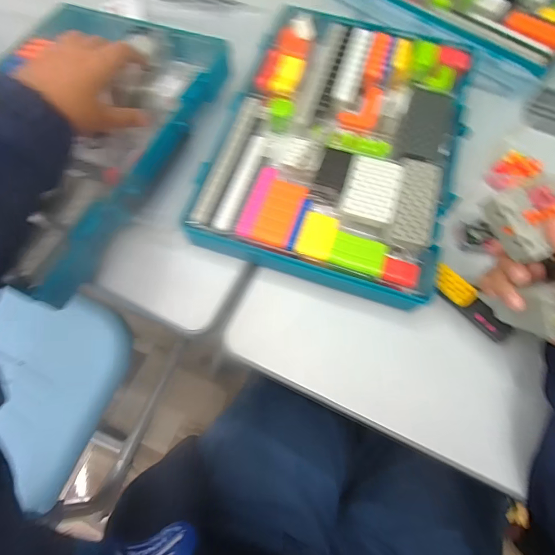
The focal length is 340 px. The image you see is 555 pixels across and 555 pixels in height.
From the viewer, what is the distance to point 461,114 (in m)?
0.41

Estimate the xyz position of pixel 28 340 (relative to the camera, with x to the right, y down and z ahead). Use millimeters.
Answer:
(-403, 101, 534)

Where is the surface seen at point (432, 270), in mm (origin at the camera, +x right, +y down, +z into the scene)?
(152, -6, 338)

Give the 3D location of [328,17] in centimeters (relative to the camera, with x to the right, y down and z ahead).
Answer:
(6.7, -34.2, 45.7)

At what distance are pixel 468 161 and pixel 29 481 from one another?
0.75m

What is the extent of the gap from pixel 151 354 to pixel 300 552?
0.67m

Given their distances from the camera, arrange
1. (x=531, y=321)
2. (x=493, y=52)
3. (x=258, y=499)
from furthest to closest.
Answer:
(x=493, y=52) > (x=258, y=499) > (x=531, y=321)

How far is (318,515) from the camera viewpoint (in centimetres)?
41.0

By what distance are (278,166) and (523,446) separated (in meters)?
0.35

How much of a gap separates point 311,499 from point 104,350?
1.335 feet

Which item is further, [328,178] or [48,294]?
[328,178]

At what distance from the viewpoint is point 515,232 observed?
25.8 cm

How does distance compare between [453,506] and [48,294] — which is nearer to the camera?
[48,294]

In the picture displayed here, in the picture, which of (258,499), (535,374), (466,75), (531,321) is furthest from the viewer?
(466,75)

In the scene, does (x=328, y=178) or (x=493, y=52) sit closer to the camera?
(x=328, y=178)

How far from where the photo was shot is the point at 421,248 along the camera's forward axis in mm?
338

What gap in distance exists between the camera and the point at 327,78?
41.6 cm

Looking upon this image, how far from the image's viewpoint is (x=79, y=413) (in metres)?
0.54

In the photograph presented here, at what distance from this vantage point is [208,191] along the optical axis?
35.1cm

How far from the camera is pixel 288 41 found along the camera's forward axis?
44.0 centimetres

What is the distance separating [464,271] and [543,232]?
129mm

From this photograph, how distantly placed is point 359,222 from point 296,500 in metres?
0.34

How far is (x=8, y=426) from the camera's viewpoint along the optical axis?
52.6 centimetres
